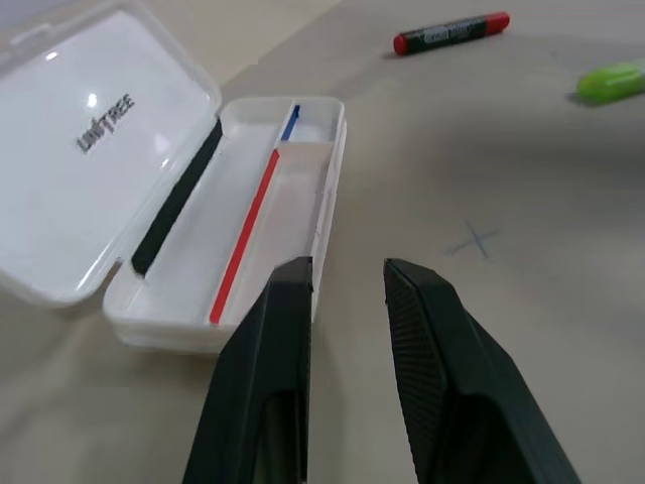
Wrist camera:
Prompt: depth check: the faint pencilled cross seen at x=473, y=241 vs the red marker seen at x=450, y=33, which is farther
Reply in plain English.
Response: Of the pair the faint pencilled cross seen at x=473, y=241 and the red marker seen at x=450, y=33, the one farther out is the red marker.

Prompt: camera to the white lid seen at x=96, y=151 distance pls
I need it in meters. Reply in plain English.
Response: The depth of the white lid seen at x=96, y=151 is 0.185 meters.

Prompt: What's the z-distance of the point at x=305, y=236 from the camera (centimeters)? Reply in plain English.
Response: The point at x=305, y=236 is at a depth of 19.4 centimeters.

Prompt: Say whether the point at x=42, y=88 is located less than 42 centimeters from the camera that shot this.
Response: Yes

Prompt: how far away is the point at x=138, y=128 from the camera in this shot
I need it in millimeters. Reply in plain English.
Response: The camera is separated from the point at x=138, y=128 by 208 millimeters.

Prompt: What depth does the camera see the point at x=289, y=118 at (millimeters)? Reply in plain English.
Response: The point at x=289, y=118 has a depth from the camera of 256 millimeters.

